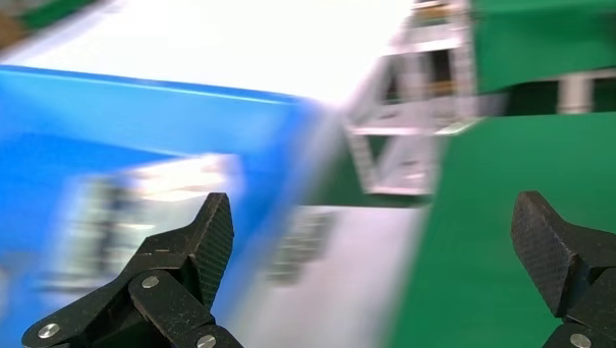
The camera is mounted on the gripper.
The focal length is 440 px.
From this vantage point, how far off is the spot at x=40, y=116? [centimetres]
Roughly 50.4 cm from the viewpoint.
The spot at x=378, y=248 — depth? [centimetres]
78.9 cm, roughly.
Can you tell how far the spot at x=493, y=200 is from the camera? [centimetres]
Roughly 64.6 cm.
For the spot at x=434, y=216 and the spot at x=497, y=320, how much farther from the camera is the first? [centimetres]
15.7 cm farther.
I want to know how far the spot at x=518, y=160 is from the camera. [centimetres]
Maybe 69.8 cm.
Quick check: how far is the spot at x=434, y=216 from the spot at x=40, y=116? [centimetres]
Close to 52.1 cm.
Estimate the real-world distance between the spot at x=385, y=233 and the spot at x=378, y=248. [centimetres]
That's roughly 4.0 cm.
